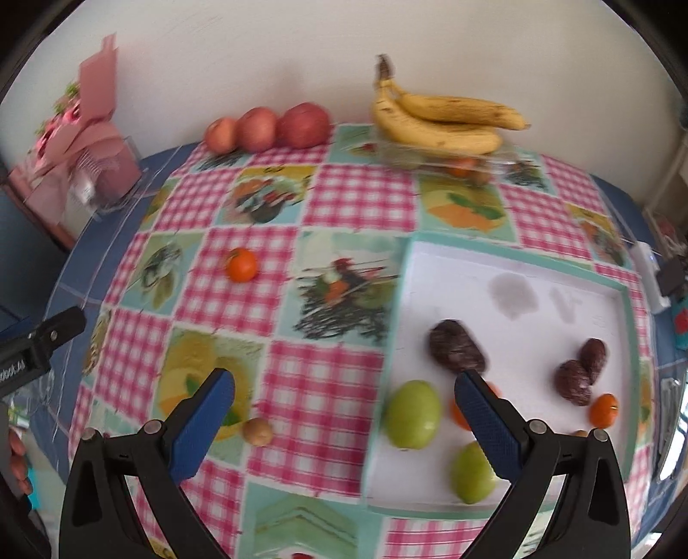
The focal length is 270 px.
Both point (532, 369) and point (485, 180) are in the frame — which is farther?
point (485, 180)

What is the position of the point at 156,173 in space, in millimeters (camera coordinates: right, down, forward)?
(-373, -245, 390)

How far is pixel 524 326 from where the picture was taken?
197 mm

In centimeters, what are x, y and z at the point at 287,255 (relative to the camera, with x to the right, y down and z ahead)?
(-5.6, -4.0, 25.7)

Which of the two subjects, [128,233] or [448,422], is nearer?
[448,422]

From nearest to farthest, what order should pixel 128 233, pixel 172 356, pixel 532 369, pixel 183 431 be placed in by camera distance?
pixel 183 431 → pixel 532 369 → pixel 172 356 → pixel 128 233

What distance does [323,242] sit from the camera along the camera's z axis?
0.258 m

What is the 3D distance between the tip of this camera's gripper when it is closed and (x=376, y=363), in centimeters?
8.0

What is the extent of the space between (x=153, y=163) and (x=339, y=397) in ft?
1.970

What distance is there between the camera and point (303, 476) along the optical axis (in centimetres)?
16.7

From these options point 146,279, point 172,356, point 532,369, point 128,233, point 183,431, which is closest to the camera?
point 183,431

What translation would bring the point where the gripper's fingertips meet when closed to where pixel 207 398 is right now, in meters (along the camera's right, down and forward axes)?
(-0.050, 0.001, -0.048)

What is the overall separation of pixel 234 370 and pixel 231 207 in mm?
199

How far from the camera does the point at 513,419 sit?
0.066 meters

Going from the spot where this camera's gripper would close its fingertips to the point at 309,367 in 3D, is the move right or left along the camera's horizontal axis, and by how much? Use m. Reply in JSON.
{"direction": "left", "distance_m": 0.028}

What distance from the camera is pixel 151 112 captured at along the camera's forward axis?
1.127ft

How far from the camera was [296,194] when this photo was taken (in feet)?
0.961

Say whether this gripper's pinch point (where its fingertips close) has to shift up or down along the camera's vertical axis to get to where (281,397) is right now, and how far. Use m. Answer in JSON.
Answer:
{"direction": "down", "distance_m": 0.046}

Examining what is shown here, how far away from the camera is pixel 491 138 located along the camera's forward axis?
23.9 centimetres

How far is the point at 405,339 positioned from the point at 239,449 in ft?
0.545

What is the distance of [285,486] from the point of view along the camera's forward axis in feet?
0.535

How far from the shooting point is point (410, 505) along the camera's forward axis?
0.477 ft

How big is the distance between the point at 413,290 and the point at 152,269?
309 mm

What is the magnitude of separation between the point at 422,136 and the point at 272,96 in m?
0.282

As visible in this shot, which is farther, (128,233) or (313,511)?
(128,233)

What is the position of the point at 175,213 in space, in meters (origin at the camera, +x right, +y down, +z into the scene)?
(-0.240, -0.118, 0.310)

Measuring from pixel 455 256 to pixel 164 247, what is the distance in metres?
0.346
